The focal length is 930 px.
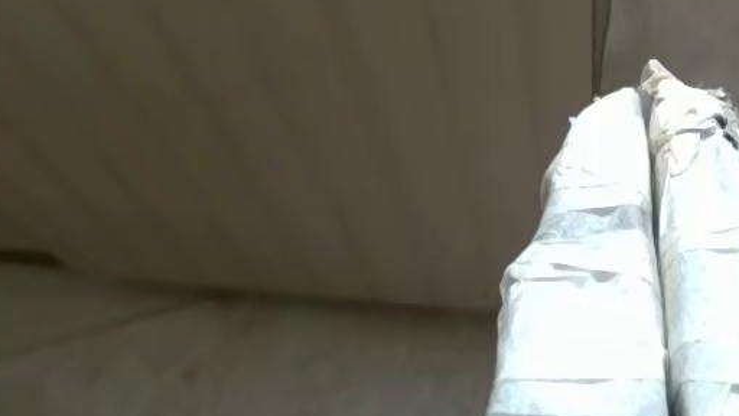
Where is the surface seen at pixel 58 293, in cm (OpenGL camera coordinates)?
(-25.3, -7.0, -84.2)

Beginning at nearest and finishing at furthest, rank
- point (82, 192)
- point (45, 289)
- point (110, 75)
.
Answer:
point (110, 75), point (82, 192), point (45, 289)

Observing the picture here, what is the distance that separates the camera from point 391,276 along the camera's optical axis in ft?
2.214

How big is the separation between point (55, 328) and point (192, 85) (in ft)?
1.307

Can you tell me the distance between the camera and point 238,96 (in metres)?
0.496

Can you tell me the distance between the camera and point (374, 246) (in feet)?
2.067

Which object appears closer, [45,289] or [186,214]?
[186,214]

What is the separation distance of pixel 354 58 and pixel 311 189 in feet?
0.505

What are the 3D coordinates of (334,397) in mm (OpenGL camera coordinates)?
(-25, -146, -741)

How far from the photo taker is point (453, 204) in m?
0.554

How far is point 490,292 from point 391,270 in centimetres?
7.1

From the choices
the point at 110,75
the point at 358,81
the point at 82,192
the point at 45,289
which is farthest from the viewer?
the point at 45,289

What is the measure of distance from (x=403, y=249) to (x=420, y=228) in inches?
1.39

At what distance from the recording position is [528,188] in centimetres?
51.8

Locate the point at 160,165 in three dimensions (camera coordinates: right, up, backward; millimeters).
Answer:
(-122, 26, -590)

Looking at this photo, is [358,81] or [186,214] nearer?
[358,81]

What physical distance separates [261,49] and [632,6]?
0.177m

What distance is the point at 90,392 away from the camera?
0.789 meters

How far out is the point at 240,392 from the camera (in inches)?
29.93

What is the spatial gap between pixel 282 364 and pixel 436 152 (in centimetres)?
32.1

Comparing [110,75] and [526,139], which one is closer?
[526,139]

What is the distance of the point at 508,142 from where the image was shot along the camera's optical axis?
0.475 m

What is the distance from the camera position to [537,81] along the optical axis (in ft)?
1.384
